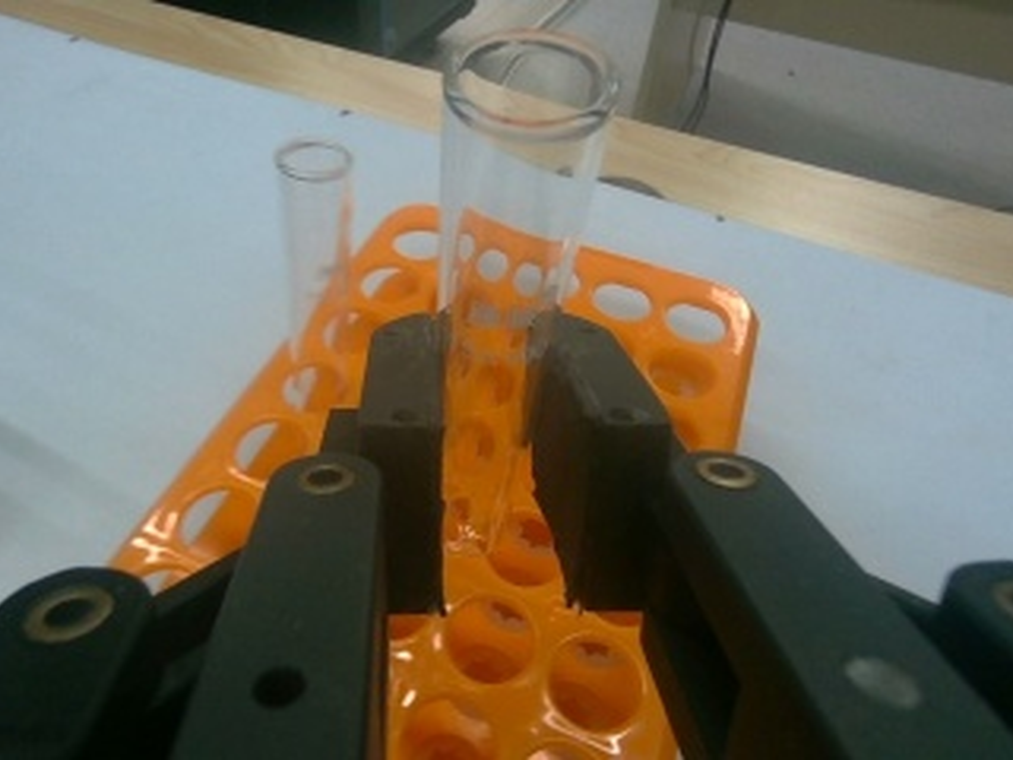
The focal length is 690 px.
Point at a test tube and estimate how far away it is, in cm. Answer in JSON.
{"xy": [311, 163], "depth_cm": 14.0}
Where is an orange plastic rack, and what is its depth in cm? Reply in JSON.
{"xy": [517, 672], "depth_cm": 14.3}
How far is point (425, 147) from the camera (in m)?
0.35
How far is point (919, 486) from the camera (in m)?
0.23
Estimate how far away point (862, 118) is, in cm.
167.1
